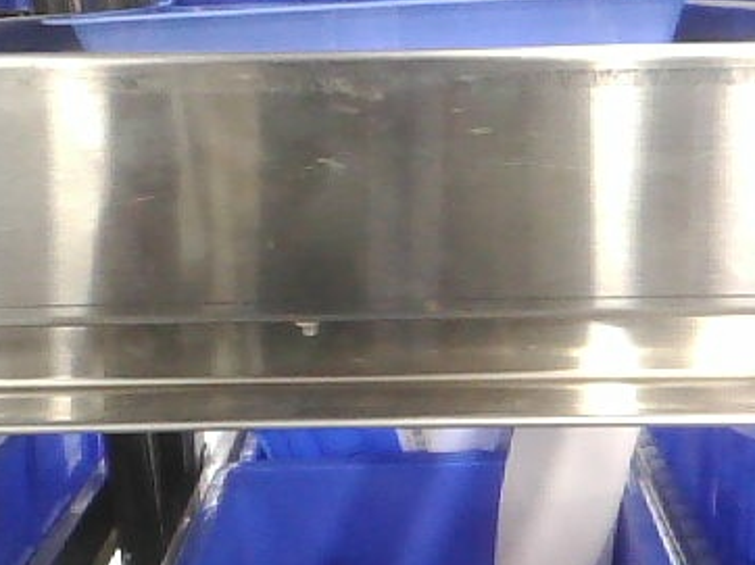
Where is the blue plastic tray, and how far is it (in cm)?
(559, 19), 49.1 cm
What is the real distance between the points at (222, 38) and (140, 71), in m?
0.255
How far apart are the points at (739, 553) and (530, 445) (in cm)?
27.6
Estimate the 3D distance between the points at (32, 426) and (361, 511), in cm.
63.5
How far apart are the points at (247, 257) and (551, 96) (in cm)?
8.6
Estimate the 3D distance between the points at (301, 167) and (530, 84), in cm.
6.0
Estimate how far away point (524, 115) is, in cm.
25.3
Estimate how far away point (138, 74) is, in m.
0.251
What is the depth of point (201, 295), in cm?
26.4
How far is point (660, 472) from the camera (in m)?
1.242
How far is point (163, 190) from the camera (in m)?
0.257
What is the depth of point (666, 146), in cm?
25.4
